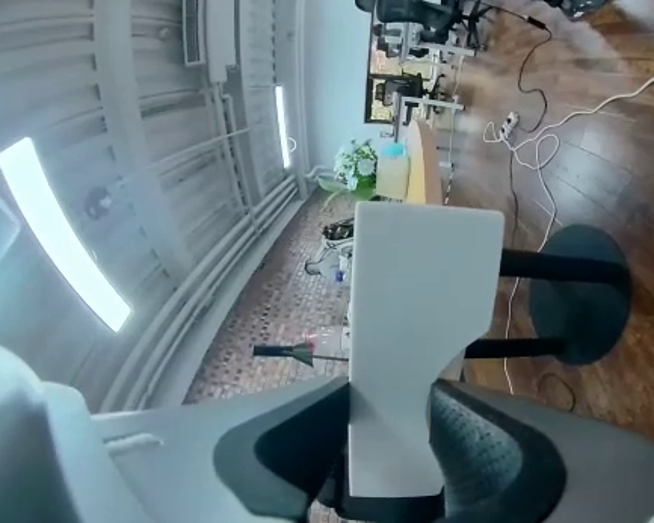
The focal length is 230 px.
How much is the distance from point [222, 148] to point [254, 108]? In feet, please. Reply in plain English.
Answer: The actual distance between point [222, 148] and point [254, 108] is close to 3.7 feet.
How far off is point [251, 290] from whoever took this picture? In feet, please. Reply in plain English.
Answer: The scene depth at point [251, 290] is 8.9 feet.
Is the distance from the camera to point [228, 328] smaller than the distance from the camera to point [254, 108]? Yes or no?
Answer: Yes
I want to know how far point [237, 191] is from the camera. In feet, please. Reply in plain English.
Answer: The estimated depth of point [237, 191] from the camera is 9.8 feet.
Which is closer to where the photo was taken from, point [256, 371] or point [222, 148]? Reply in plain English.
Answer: Between point [256, 371] and point [222, 148], the lens is nearest to point [256, 371].
